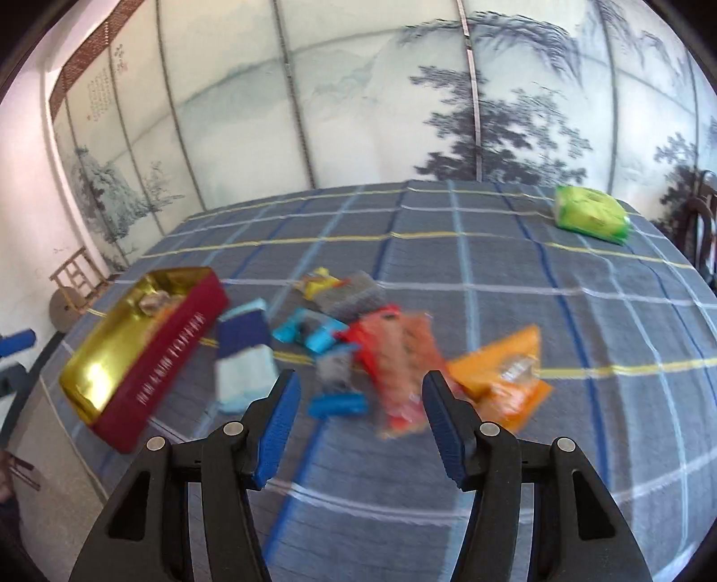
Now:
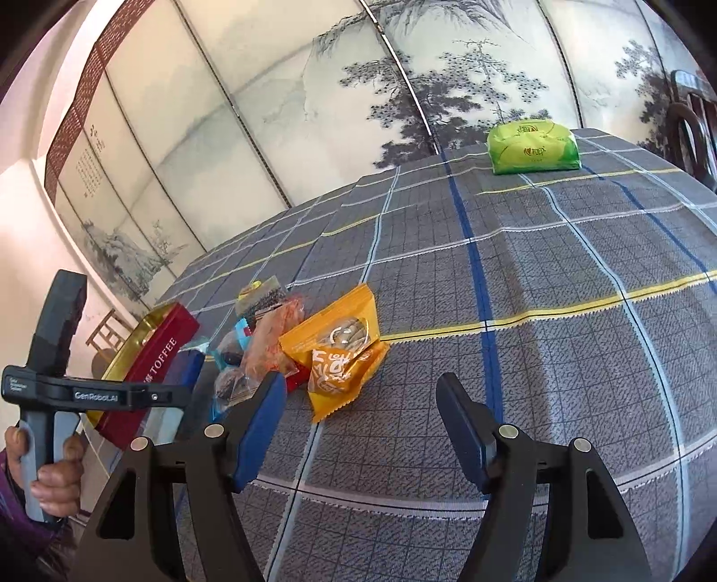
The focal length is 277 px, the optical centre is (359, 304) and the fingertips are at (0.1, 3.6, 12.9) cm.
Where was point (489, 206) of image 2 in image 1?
[564, 262]
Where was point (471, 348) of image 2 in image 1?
[579, 390]
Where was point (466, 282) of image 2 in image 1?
[565, 331]
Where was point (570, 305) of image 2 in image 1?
[633, 366]
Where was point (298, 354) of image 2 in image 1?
[471, 385]
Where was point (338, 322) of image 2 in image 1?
[512, 357]
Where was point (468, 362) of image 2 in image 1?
[579, 402]
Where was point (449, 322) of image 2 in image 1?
[562, 365]
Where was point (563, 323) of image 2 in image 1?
[631, 379]
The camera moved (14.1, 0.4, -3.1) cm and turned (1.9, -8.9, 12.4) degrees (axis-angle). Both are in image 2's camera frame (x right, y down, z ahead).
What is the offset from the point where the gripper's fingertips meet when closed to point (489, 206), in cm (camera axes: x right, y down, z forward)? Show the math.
Same point in image 1: (564, 262)
Lens distortion: too large to triangulate
Estimated depth ~ 27.5 cm
Right of the camera ~ 14.7 cm
Down from the camera ~ -11.1 cm
From the fingertips = (right, down, depth) - fingertips = (14.7, -11.1, 27.5) - (0.1, 3.6, 12.9) = (14.6, -14.7, 14.6) cm
Between the fingers? no
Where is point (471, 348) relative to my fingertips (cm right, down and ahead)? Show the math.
Same point in image 1: (579, 390)
Lens distortion: too large to triangulate
Estimated depth ~ 15.8 cm
Right of the camera ~ 6.8 cm
Down from the camera ~ 2.7 cm
From the fingertips = (right, down, depth) - fingertips = (6.8, 2.7, 15.8) - (0.1, 3.6, 12.9) = (6.7, -0.9, 2.9) cm
Between the fingers? no
